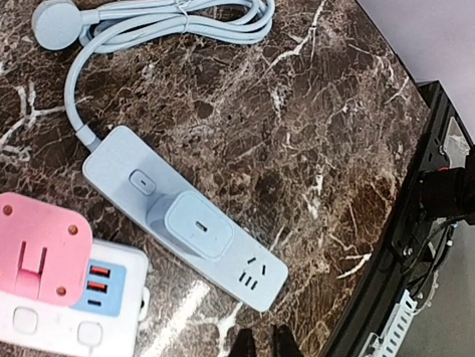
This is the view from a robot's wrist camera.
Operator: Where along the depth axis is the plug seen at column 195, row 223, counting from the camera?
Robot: around 19 cm
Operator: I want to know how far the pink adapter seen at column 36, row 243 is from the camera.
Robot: around 16 cm
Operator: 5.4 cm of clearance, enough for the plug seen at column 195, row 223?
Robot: yes
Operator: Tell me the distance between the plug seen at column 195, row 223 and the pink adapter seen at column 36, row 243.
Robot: around 9 cm
